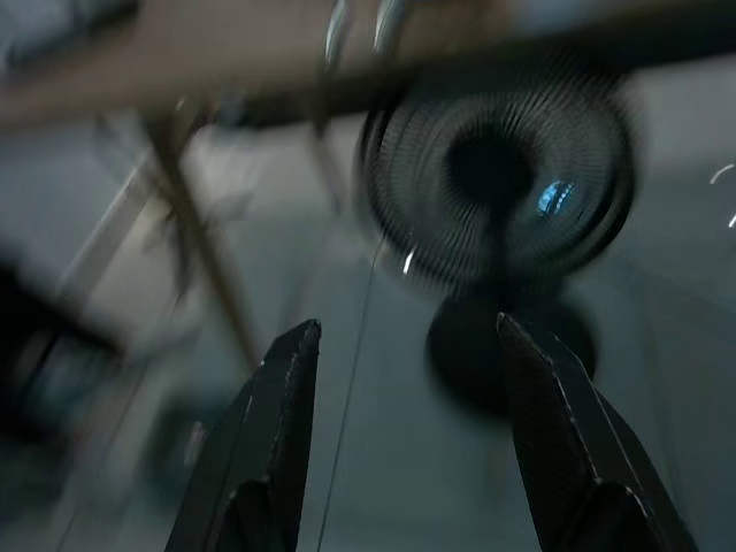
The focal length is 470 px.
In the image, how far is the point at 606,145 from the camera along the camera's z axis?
1.944 feet

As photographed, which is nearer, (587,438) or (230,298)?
(587,438)

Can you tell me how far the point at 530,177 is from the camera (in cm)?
65.0

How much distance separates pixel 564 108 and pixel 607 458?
24.01 inches

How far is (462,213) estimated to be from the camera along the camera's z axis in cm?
68.5

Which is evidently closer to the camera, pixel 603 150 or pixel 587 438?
pixel 587 438

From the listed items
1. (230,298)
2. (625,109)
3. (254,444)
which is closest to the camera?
(254,444)

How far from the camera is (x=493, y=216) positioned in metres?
0.677

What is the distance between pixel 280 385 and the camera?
0.081 m

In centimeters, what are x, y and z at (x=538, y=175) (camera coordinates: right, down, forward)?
(23.0, -13.6, 64.6)

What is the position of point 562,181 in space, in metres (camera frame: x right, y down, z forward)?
(0.261, -0.127, 0.639)

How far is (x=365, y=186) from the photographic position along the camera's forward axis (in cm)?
69.6

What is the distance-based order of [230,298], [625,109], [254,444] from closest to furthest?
[254,444], [625,109], [230,298]

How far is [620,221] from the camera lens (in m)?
0.613

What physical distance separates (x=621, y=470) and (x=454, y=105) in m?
0.614

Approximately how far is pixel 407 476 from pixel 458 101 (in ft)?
2.238

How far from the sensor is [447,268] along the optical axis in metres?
0.685

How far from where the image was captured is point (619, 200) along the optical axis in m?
0.606

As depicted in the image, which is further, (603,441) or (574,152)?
(574,152)

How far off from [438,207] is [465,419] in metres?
0.460

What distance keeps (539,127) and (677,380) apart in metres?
0.576

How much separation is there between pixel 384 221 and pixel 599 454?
0.632 meters

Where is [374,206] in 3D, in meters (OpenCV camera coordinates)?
(0.006, -0.101, 0.698)
